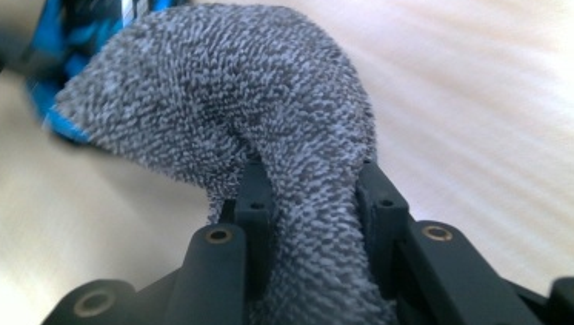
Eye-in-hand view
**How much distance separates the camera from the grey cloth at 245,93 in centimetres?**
8.9 cm

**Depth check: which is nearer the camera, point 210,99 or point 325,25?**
point 210,99

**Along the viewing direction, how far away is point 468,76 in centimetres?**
14.2 cm

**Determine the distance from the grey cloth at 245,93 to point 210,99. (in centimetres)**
1.0 cm

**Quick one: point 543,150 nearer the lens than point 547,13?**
yes

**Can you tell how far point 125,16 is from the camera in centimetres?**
13.4 cm

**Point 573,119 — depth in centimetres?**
13.1 cm

